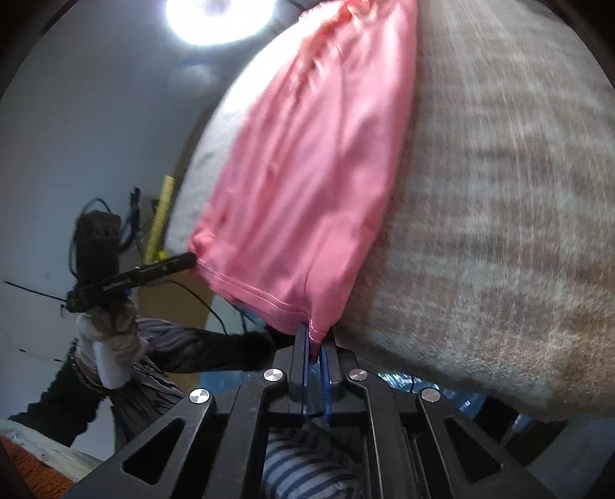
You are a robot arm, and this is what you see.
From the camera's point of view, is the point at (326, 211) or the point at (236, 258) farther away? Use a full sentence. Of the two, the point at (236, 258) and the point at (326, 211), the farther is the point at (236, 258).
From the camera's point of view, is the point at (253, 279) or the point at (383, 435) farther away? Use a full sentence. Of the two, the point at (383, 435) and the point at (253, 279), the farther is the point at (253, 279).
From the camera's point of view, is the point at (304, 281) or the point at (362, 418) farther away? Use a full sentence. Of the two, the point at (362, 418) and the point at (304, 281), the farther is the point at (304, 281).
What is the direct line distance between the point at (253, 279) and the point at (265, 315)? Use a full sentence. Taking depth into account, the point at (253, 279) and the point at (265, 315) are 3.1 cm apart.
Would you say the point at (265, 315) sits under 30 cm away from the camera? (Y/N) Y.
